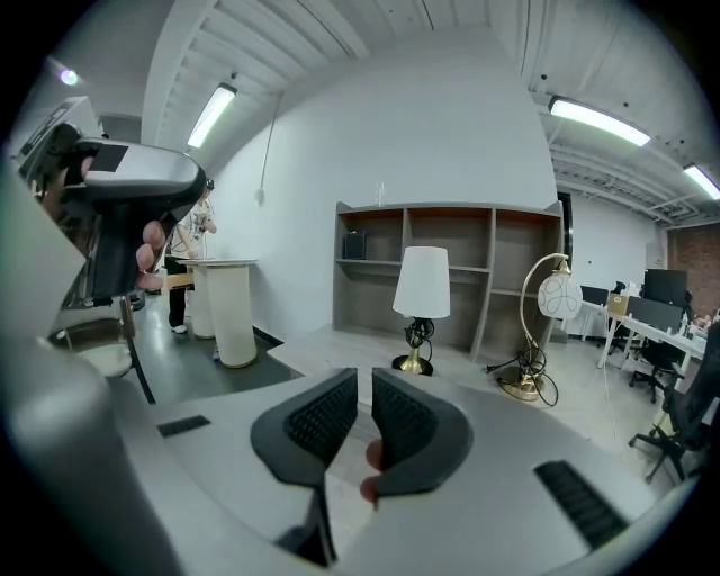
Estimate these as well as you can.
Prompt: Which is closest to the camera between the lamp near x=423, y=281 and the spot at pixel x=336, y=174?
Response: The lamp near x=423, y=281 is closest.

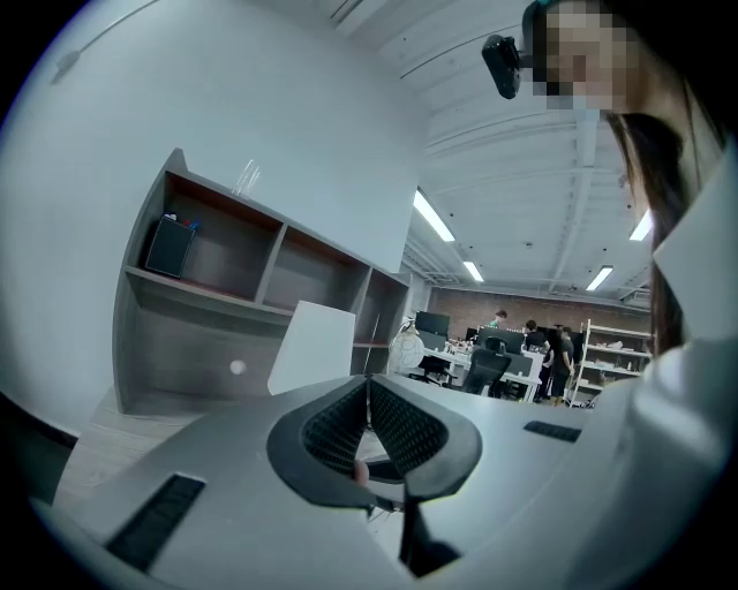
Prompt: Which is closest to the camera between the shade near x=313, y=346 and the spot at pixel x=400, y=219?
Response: The shade near x=313, y=346 is closest.

